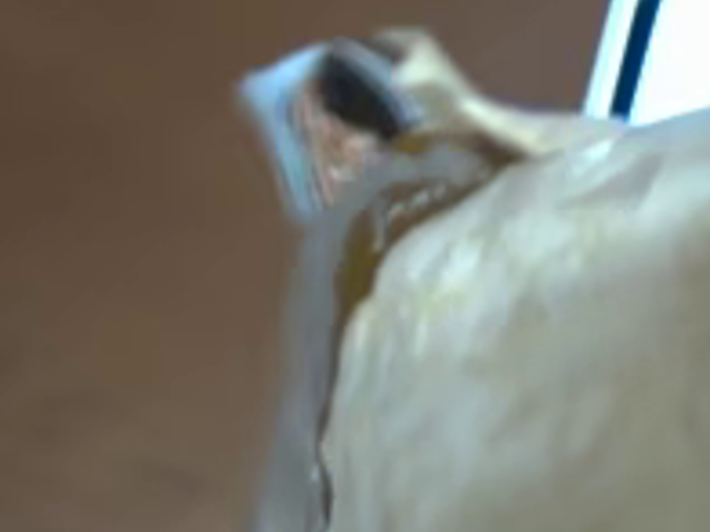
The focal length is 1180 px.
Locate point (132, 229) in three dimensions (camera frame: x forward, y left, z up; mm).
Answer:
(438, 78, 12)

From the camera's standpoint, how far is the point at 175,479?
15.34 inches

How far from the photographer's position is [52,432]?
1.345 feet

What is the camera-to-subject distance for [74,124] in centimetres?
46.8

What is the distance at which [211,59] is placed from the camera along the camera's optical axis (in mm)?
463

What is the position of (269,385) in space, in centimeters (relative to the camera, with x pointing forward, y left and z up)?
(39.5, 2.7, -4.0)

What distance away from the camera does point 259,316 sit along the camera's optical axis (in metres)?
0.409

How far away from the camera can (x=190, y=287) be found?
0.421 m

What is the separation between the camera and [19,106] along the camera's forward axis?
47.8cm

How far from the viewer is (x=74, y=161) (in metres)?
0.460

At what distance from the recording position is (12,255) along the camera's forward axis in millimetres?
448
